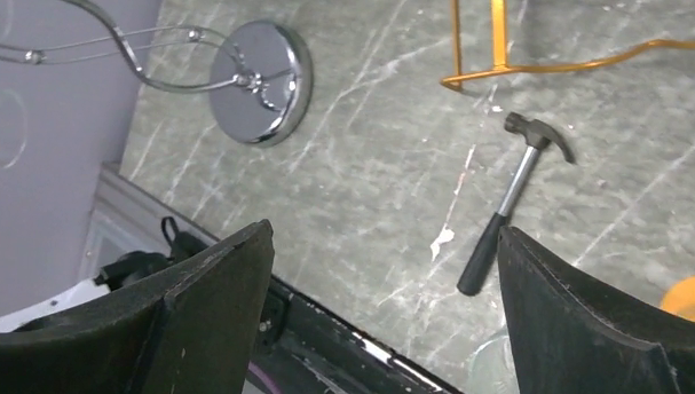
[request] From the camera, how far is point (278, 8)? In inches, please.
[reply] Approx. 23 in.
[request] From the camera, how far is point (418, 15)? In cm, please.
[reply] Approx. 48 cm.
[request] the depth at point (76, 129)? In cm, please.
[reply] Approx. 72 cm.
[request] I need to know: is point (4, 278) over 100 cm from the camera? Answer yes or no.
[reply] No.
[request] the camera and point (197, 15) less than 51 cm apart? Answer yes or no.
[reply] No.
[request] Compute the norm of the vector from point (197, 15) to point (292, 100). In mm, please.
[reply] Approx. 221 mm.
